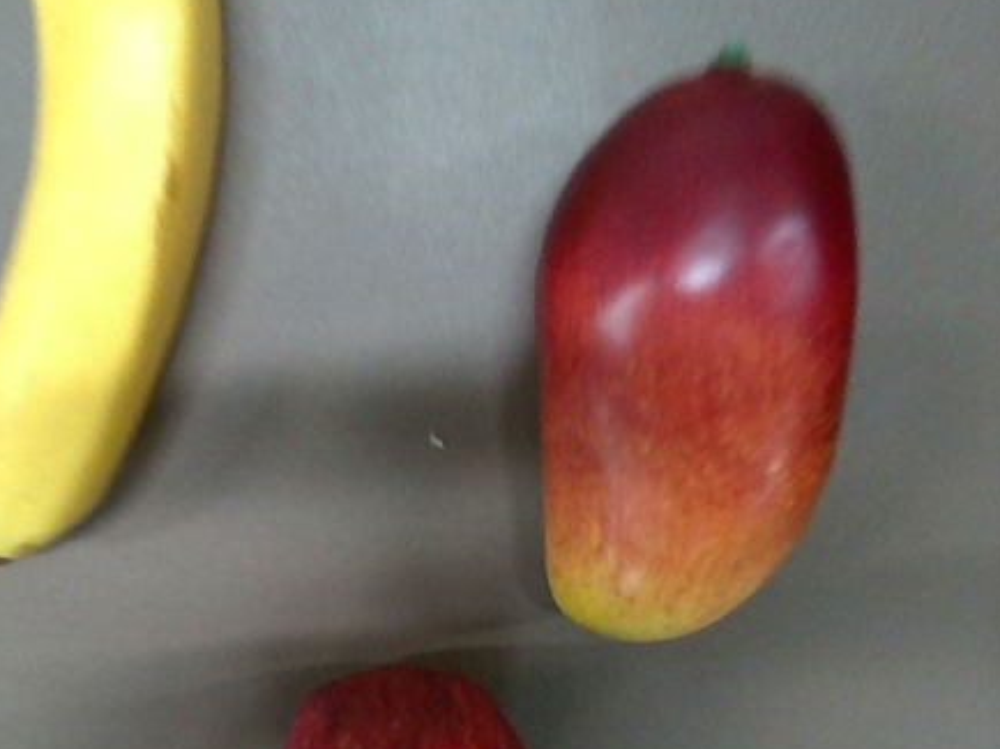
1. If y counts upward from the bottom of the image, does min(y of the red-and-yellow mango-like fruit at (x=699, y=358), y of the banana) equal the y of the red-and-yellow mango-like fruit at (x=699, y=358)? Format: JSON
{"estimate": "yes"}
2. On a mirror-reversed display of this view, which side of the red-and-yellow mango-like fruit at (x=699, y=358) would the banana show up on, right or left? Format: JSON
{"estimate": "right"}
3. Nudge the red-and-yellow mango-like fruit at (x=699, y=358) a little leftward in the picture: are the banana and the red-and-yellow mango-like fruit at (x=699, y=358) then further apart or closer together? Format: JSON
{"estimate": "closer together"}
